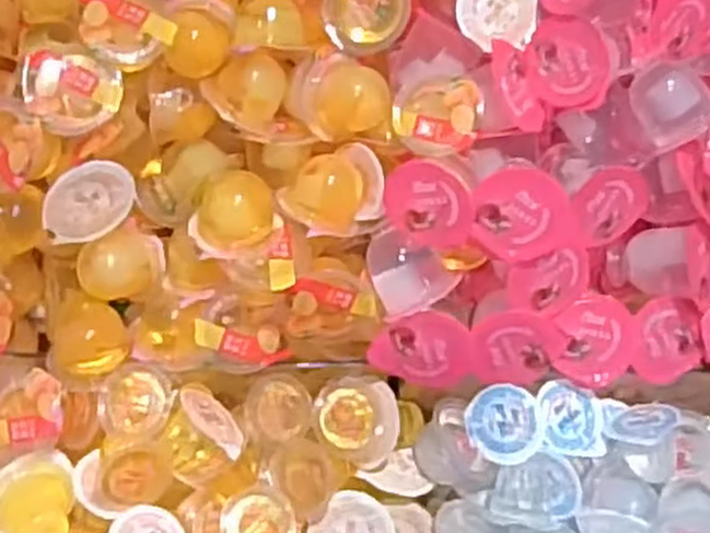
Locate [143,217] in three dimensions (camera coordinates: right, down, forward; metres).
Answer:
(-0.135, -0.032, 0.552)

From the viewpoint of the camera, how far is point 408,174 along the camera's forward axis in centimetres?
51.7

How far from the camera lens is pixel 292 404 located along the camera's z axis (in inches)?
22.37

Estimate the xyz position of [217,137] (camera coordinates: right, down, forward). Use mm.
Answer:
(-90, -85, 561)

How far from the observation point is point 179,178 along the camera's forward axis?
1.838ft

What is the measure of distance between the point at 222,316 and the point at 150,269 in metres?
0.056

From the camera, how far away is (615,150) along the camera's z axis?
60.8cm

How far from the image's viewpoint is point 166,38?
51.6cm

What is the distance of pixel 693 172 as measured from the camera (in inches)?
21.28

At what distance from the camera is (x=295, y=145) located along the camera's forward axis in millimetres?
554

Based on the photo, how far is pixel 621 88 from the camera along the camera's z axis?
55.6 cm

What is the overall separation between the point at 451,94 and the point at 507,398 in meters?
0.196

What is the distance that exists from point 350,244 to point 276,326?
0.073 meters

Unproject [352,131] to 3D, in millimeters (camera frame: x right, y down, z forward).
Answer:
(-2, -88, 559)

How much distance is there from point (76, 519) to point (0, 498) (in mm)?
47

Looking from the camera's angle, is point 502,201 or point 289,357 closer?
point 502,201

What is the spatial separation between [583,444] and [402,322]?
14.6cm

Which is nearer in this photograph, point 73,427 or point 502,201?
point 502,201

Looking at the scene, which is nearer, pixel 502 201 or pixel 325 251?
pixel 502 201

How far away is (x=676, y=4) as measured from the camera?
55.5 centimetres

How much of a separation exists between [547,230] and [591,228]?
0.045 metres
